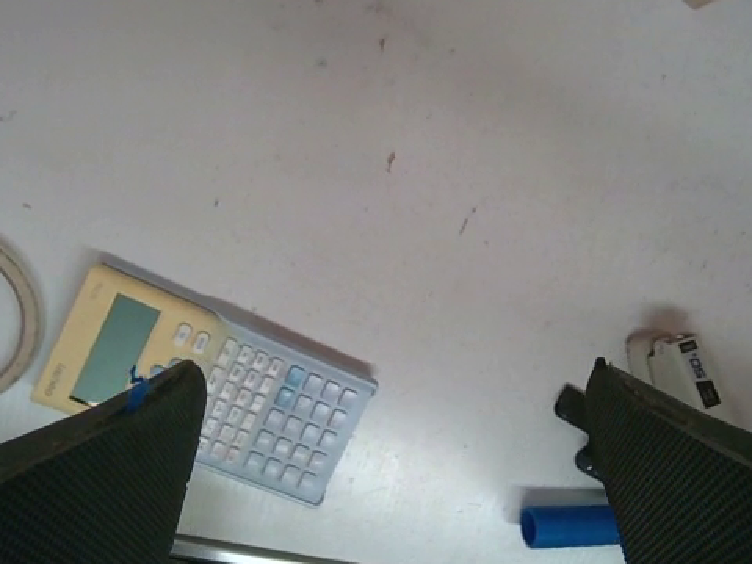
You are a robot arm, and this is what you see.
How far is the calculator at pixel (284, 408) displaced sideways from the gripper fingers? left by 6.2 cm
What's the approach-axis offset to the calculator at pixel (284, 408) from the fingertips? about 8.8 cm
